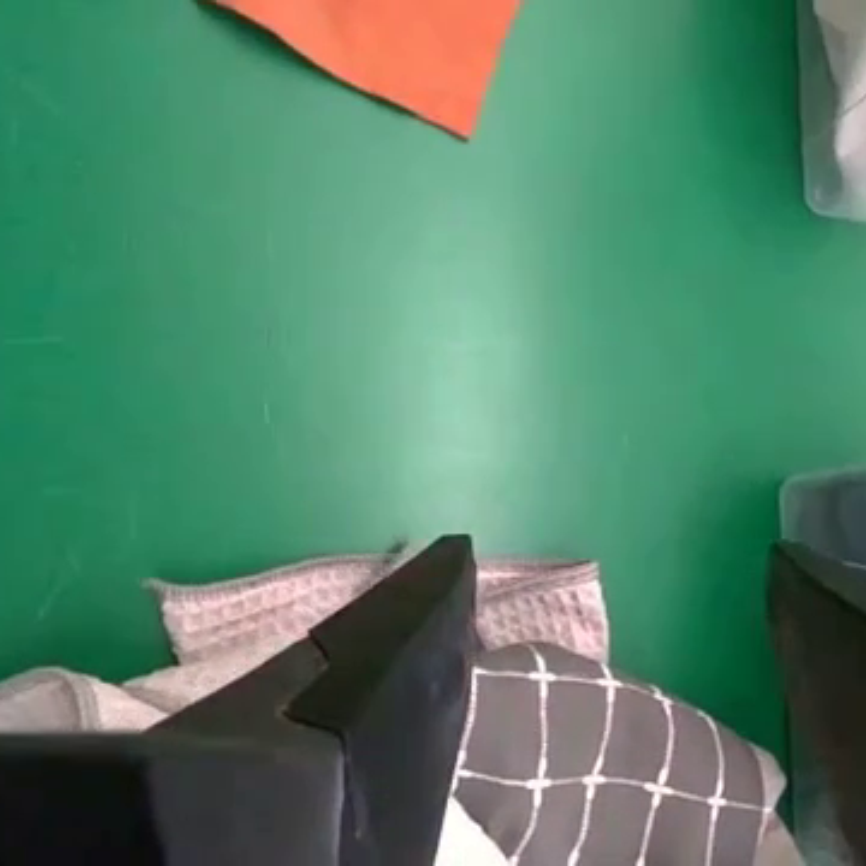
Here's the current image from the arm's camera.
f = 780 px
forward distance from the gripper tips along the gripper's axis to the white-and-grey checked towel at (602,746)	5 inches
